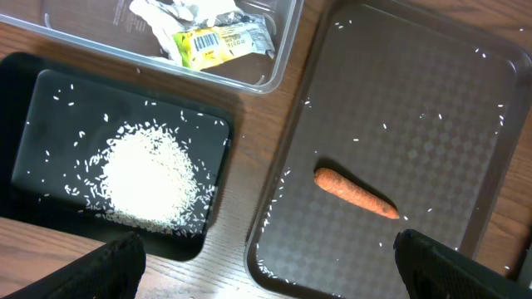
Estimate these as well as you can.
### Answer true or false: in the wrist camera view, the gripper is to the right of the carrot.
false

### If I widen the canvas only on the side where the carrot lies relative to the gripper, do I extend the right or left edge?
right

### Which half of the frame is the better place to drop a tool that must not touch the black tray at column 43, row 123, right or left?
right

